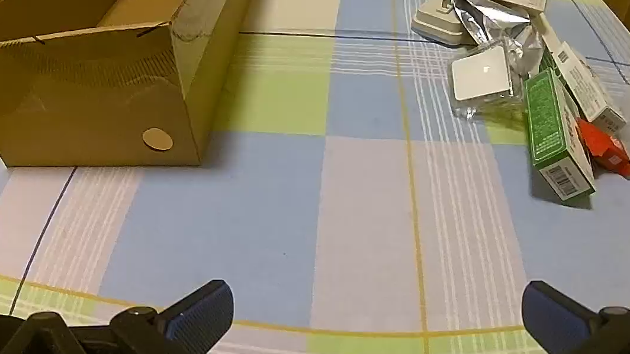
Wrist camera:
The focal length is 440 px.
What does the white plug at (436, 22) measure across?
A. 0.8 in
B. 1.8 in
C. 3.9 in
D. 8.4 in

B

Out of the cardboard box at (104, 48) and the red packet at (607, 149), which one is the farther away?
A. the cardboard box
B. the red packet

B

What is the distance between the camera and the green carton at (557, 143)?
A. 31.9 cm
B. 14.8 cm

A

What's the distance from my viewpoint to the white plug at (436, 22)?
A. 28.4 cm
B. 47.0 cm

B

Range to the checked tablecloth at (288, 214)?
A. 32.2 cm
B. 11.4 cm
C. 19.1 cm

A

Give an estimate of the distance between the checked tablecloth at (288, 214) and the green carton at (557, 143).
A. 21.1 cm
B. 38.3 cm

A

